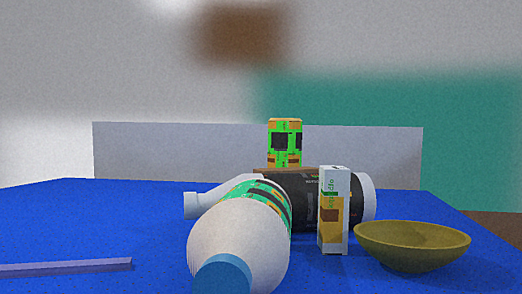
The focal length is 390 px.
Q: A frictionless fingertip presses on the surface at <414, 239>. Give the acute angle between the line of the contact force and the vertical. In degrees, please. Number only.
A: 44
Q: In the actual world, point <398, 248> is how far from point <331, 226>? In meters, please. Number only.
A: 0.08
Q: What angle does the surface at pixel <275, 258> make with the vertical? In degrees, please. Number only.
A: 4
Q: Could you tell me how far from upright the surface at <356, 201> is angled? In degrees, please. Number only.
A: 11
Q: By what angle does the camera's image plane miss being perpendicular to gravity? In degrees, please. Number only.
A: 88
